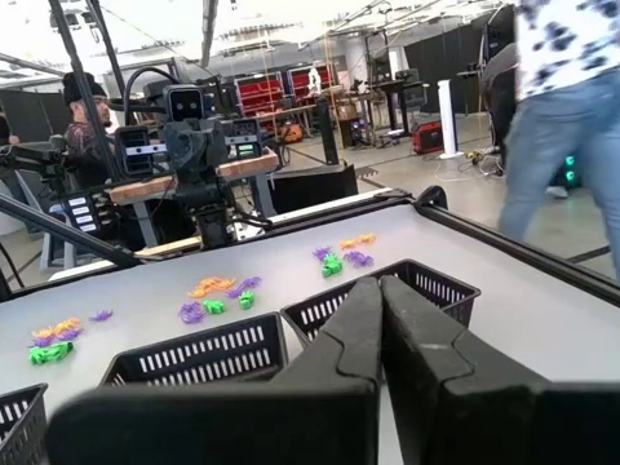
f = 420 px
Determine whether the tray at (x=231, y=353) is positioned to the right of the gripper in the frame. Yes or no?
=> No
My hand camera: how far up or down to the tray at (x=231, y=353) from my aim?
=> A correction of 188mm down.
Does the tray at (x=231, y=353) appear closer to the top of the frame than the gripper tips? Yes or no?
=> No.
